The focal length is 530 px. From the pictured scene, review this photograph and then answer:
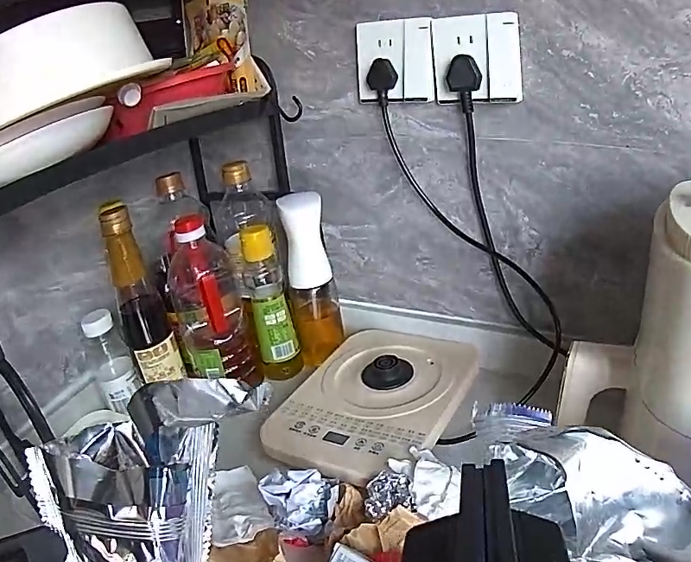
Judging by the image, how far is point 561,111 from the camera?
0.45 metres

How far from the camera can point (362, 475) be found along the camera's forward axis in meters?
0.44

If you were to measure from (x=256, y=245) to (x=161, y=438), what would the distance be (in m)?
0.41

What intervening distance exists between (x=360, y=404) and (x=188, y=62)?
414 mm

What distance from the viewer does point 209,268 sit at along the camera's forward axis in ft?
1.89

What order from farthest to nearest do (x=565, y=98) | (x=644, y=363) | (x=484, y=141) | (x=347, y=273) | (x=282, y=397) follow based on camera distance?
(x=347, y=273) > (x=282, y=397) > (x=484, y=141) > (x=565, y=98) > (x=644, y=363)

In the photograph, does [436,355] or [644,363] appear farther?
[436,355]

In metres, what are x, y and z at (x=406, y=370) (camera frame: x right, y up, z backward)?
(0.065, -0.096, -0.564)

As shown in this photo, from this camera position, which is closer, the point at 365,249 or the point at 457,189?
the point at 457,189

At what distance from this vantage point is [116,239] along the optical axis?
53.1 centimetres

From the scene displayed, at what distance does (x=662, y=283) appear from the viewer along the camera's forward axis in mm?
273

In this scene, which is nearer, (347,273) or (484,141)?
(484,141)

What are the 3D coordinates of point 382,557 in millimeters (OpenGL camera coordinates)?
(20, -205, -360)

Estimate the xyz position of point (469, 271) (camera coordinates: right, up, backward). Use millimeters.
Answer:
(137, 11, -578)

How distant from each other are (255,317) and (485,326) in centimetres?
26.9

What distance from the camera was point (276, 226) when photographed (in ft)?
2.04

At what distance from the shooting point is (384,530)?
15.14 inches

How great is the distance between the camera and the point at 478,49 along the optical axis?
463mm

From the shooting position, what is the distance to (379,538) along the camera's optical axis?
375mm

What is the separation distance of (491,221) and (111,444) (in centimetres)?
44.4

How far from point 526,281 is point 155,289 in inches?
16.16

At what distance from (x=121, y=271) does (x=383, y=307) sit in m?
0.32

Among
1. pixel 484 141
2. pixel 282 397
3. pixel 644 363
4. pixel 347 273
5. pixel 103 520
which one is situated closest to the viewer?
pixel 103 520
